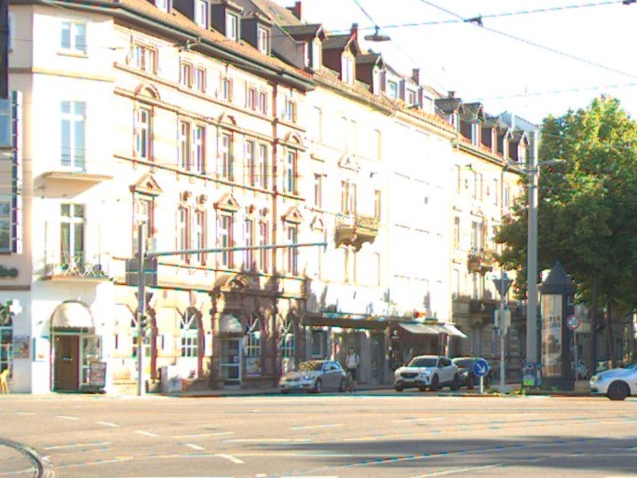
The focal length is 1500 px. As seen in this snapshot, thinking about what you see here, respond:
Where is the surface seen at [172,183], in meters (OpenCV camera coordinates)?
(-6.04, -2.21, 65.42)

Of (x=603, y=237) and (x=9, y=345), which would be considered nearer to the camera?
(x=9, y=345)

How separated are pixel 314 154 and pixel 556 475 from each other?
6263 cm

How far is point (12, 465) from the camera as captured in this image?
18522 mm

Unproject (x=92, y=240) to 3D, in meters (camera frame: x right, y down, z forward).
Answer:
(-8.63, 0.13, 60.39)

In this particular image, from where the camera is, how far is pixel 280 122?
2954 inches

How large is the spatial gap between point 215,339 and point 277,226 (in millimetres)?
8128

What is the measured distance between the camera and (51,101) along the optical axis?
59927 mm

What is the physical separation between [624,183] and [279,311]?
17841 millimetres

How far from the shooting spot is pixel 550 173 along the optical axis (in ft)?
228

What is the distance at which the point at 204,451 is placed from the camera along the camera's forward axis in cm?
2102

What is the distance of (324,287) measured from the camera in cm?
7914

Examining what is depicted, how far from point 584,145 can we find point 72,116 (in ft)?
73.8

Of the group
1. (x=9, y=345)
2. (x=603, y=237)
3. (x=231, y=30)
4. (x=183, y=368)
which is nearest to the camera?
(x=9, y=345)

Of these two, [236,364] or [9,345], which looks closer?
[9,345]

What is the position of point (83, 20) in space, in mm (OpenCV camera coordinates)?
(-8948, -7990, 60812)

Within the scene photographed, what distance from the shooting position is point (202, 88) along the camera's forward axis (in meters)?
68.8

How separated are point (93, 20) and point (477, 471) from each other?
1822 inches

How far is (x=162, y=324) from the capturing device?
64.4 m

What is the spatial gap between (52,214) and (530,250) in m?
18.7

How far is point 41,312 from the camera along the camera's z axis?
59.3 metres

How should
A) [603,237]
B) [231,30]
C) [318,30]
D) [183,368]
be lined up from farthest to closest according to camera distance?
[318,30] → [231,30] → [603,237] → [183,368]
